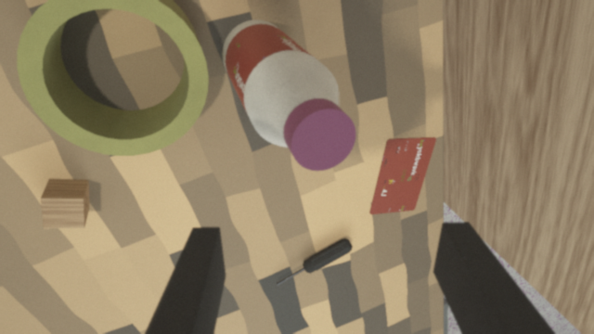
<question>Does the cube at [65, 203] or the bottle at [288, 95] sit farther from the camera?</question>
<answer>The cube.</answer>
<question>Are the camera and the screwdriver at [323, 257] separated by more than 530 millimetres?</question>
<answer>No.</answer>
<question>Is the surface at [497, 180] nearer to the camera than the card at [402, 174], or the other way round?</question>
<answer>The card at [402, 174].</answer>
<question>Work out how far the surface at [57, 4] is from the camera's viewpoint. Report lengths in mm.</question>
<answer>198 millimetres.</answer>
